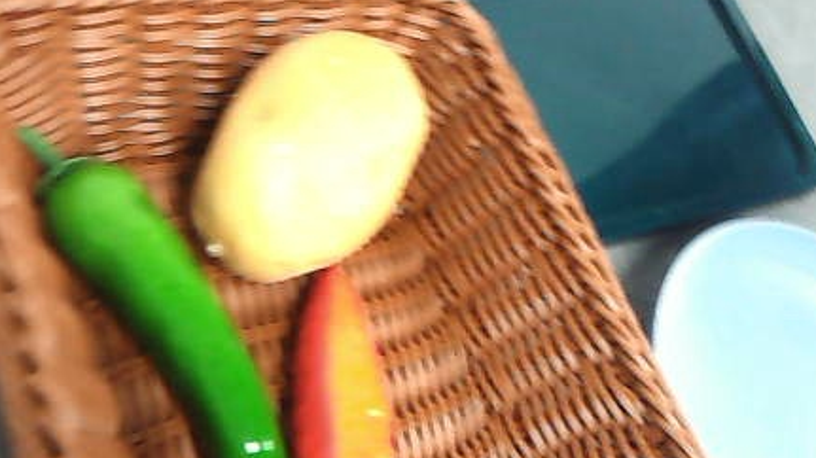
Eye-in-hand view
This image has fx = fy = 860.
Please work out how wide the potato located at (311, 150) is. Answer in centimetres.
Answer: 6.2
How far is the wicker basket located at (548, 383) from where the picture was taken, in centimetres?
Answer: 30.1
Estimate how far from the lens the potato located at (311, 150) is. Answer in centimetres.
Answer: 25.3
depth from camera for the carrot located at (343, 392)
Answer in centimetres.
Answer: 26.1
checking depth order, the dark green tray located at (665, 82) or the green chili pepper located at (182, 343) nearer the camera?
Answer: green chili pepper
